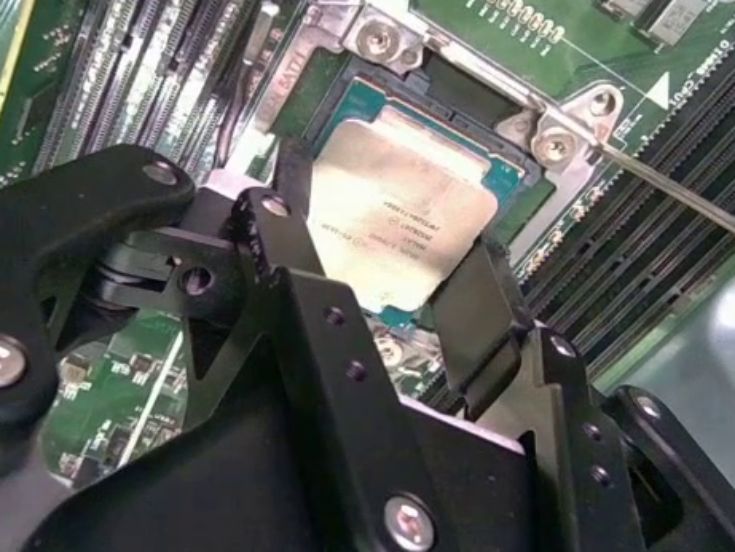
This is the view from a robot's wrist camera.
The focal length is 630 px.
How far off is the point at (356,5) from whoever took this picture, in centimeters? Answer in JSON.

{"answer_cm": 12.7}

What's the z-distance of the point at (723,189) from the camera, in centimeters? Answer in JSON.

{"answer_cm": 15.4}

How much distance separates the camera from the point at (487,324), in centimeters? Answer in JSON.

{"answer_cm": 13.4}

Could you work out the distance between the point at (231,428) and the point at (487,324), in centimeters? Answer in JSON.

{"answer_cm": 7.5}

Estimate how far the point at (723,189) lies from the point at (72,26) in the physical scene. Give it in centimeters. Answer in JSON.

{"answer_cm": 15.0}

